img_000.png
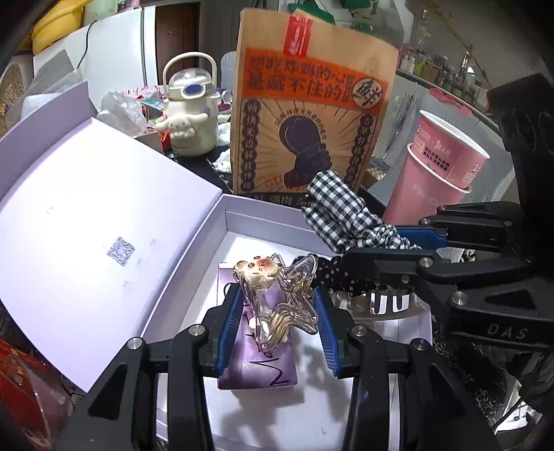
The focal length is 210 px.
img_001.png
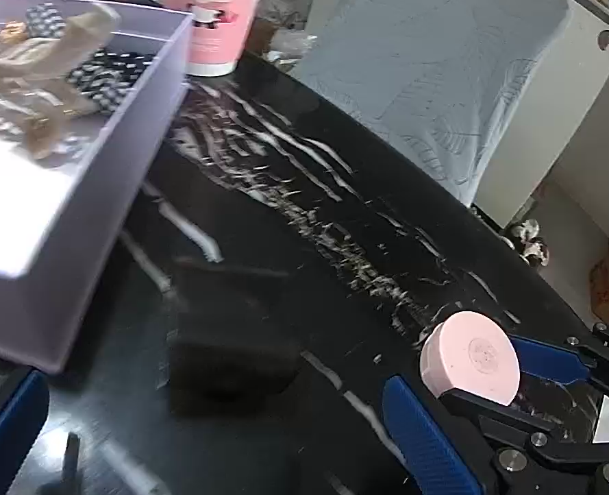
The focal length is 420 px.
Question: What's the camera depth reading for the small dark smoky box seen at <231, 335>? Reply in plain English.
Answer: From where the picture was taken, the small dark smoky box seen at <231, 335> is about 13 centimeters away.

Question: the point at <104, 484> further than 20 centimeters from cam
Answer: Nope

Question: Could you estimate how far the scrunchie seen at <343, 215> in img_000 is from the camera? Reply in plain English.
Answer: The scene depth at the scrunchie seen at <343, 215> in img_000 is 12 centimeters.

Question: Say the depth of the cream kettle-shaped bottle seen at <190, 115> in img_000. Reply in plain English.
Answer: The camera sees the cream kettle-shaped bottle seen at <190, 115> in img_000 at a depth of 28 centimeters.

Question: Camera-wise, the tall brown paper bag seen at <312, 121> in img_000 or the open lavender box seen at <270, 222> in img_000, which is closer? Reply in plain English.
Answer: Comparing the tall brown paper bag seen at <312, 121> in img_000 with the open lavender box seen at <270, 222> in img_000, the nearer to the camera is the tall brown paper bag.

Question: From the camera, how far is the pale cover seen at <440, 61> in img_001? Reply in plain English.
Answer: Along the camera's viewing axis, the pale cover seen at <440, 61> in img_001 is 70 centimeters out.

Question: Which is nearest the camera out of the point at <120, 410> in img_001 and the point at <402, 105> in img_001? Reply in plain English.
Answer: Out of the point at <120, 410> in img_001 and the point at <402, 105> in img_001, closest to the camera is the point at <120, 410> in img_001.

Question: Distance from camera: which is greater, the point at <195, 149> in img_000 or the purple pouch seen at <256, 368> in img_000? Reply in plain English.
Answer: Measured from the camera, the farther of the point at <195, 149> in img_000 and the purple pouch seen at <256, 368> in img_000 is the point at <195, 149> in img_000.

